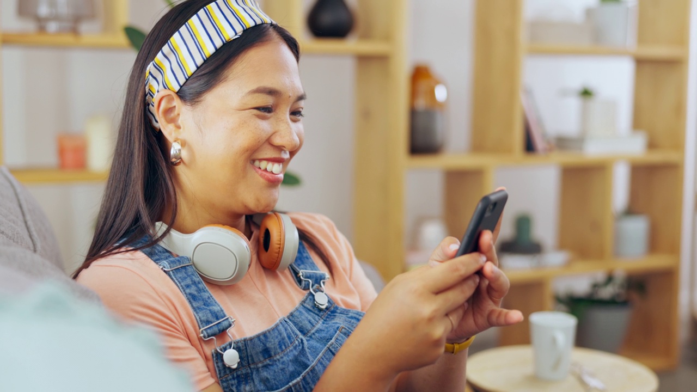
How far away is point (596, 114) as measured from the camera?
2.91 m

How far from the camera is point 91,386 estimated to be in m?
0.39

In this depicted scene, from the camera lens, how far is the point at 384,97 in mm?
2549

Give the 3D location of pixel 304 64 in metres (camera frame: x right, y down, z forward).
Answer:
(-0.18, -0.53, 2.79)

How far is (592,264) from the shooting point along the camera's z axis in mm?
2885

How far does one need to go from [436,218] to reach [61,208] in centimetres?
145

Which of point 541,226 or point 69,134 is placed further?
point 541,226

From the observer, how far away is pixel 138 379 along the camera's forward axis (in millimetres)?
404

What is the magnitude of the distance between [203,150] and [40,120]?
1.66m

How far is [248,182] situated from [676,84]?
99.4 inches

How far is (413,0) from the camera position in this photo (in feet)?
9.68

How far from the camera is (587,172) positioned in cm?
297

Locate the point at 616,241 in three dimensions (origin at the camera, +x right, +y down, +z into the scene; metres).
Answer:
(1.18, 0.20, 3.02)

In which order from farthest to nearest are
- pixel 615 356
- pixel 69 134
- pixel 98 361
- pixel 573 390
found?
pixel 69 134 → pixel 615 356 → pixel 573 390 → pixel 98 361

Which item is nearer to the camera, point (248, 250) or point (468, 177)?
point (248, 250)

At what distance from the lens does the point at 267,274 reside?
116cm

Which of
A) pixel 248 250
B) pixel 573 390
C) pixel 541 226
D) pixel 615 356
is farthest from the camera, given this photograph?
pixel 541 226

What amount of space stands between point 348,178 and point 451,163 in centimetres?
52

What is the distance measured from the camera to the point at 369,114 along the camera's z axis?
2645 millimetres

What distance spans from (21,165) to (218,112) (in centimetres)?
166

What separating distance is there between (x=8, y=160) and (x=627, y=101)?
284 cm

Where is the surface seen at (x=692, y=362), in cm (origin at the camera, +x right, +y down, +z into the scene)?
(159, 77, 317)

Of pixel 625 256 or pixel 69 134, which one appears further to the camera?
pixel 625 256
